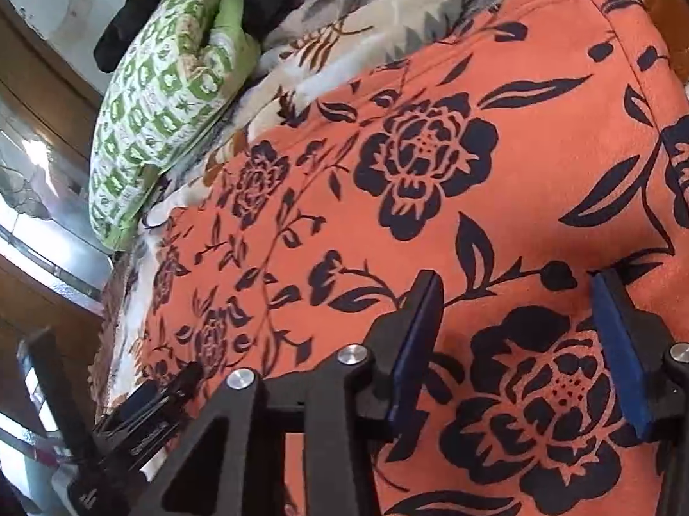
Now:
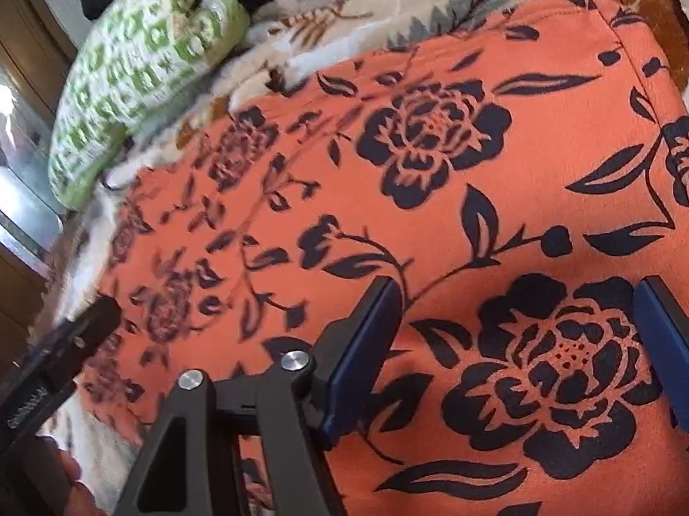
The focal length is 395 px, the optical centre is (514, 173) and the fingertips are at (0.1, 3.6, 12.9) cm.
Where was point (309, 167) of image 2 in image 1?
[314, 201]
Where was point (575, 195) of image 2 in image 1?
[568, 219]
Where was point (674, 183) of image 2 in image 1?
[675, 200]
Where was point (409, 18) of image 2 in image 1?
[404, 29]
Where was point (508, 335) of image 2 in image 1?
[502, 367]
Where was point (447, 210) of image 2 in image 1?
[442, 241]
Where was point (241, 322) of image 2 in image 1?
[262, 359]
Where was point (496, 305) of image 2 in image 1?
[489, 336]
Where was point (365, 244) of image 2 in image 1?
[365, 277]
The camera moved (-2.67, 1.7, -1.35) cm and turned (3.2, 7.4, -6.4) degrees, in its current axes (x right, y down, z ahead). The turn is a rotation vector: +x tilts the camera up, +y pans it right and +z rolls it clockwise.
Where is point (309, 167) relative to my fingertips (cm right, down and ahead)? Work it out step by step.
Same point in image 1: (314, 201)
Lens distortion: significant, but it mostly cancels in the depth
Without the rotation = (314, 201) rotated by (-3.2, -7.4, 6.4) degrees = (241, 199)
Shift in x = 241 − 309 = -68 px
Pixels from centre = 241 − 514 = -273 px
Depth = (focal length × move right − pixels from centre × move ahead) ÷ shift = (395 × (-2.67) − (-273) × (-1.35)) ÷ (-68) = (-1054.65 − 368.55) ÷ (-68) = -1423.2 ÷ (-68) = 20.9 cm
Right of the camera ≈ -12.0 cm
Down from the camera ≈ -0.4 cm
Offset = (right, down, depth) − fingertips = (-12.0, -0.4, 20.9) − (0.1, 3.6, 12.9) = (-12.1, -4.0, 8.0) cm
Would the fingertips close on that exact spot? no
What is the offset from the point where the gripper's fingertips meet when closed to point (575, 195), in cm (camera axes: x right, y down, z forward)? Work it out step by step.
Same point in image 1: (568, 219)
Lens distortion: small
Without the rotation = (568, 219) rotated by (-3.2, -7.4, 6.4) degrees = (510, 244)
Shift in x = 510 − 575 = -65 px
Pixels from centre = 510 − 514 = -4 px
Depth = (focal length × move right − pixels from centre × move ahead) ÷ shift = (395 × (-2.67) − (-4) × (-1.35)) ÷ (-65) = (-1054.65 − 5.4) ÷ (-65) = -1060.05 ÷ (-65) = 16.3 cm
Right of the camera = (x − centre x) × depth ÷ focal length = (575 − 514) × 16.3 ÷ 395 = 2.5 cm
Down from the camera = (y − centre y) × depth ÷ focal length = (195 − 173) × 16.3 ÷ 395 = 0.9 cm
Offset = (right, down, depth) − fingertips = (2.5, 0.9, 16.3) − (0.1, 3.6, 12.9) = (2.4, -2.7, 3.4) cm
Would the fingertips close on that exact spot? no
